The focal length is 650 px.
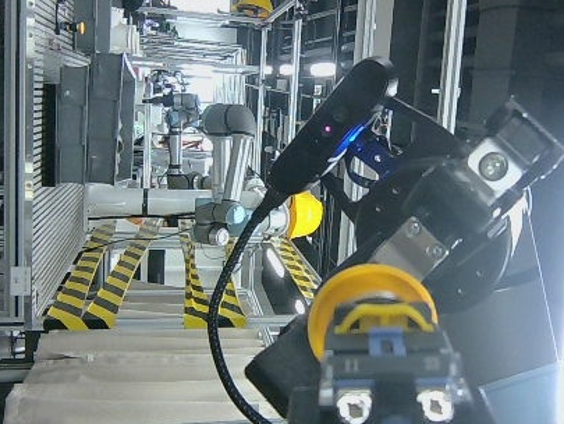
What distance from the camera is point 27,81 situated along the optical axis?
1.763 meters

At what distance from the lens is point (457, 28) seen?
1.350 m

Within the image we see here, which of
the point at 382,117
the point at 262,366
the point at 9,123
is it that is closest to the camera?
the point at 262,366

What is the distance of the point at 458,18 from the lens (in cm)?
134.7

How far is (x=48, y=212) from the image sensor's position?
6.907 feet

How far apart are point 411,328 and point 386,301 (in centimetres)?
1.3

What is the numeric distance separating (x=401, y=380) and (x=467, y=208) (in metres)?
0.114

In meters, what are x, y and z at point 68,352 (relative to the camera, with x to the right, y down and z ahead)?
(-1.061, 0.700, 3.357)

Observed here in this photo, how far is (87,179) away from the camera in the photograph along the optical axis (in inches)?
79.48

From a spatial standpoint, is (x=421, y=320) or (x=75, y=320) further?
(x=75, y=320)

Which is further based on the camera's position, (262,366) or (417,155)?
(417,155)

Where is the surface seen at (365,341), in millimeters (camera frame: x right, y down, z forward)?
(19, 30, 150)

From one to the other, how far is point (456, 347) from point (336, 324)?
0.265 m

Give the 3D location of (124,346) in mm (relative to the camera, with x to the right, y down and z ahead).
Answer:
(-803, 689, 3418)

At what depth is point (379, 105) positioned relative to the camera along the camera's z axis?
1.055ft

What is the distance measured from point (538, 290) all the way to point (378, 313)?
0.287 meters

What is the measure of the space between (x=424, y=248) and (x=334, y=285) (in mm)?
65

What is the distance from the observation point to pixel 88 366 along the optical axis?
3.233 metres

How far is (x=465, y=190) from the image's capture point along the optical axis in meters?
0.227

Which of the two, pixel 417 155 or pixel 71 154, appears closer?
pixel 417 155

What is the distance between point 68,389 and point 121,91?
1640mm

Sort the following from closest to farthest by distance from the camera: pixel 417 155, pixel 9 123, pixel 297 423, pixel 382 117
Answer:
1. pixel 297 423
2. pixel 417 155
3. pixel 382 117
4. pixel 9 123

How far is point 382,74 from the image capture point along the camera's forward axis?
0.321 metres
